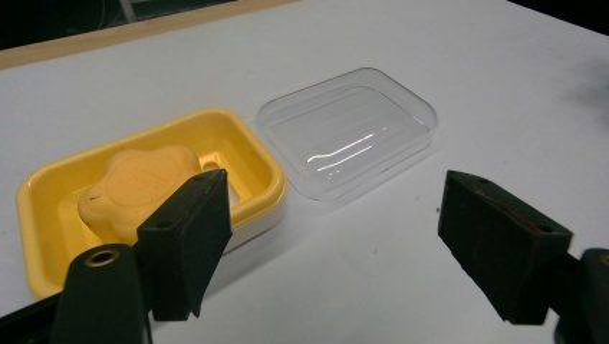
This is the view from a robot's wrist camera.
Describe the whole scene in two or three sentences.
A yellow rectangular container with a lumpy yellow object inside sits on a white table. Beside it lies a clear, shallow plastic piece with rounded corners. The dark fingers of a gripper reach in from the lower left and right of the view.

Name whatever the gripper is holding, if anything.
Nothing; it's empty.

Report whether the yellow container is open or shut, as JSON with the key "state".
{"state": "open"}

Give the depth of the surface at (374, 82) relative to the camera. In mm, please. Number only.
306

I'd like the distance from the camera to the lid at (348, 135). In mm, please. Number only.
254

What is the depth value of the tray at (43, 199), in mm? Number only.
171

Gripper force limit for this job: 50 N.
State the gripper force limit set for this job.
The gripper force limit is 50 N.

